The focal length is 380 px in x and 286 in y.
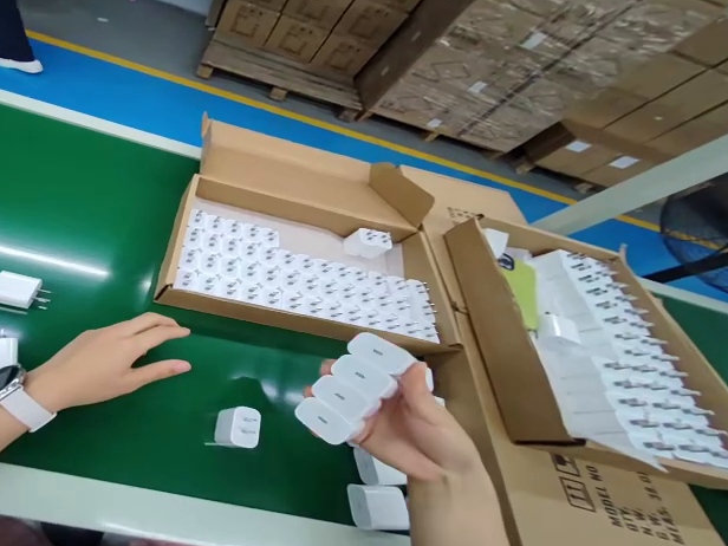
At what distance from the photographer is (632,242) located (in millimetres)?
2593

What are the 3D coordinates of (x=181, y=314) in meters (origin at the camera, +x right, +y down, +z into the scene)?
(-0.200, 0.068, 0.415)

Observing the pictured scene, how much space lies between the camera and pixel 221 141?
60.9 cm

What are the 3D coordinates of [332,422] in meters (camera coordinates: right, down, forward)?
(-0.024, 0.153, 0.322)

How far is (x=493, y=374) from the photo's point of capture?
561 mm

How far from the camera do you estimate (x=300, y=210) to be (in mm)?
618

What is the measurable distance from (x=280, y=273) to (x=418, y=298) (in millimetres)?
212

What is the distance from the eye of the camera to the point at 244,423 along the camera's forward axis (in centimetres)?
35.1

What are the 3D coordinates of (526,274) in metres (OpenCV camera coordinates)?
(0.223, -0.001, 0.754)

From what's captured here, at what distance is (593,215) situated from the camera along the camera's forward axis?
88.9 cm

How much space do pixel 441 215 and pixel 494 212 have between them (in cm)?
14.7

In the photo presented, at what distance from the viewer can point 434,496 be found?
0.352 m

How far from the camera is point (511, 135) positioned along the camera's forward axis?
10.931 ft

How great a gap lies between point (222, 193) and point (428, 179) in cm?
42.0

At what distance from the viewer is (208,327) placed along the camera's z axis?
0.432 meters
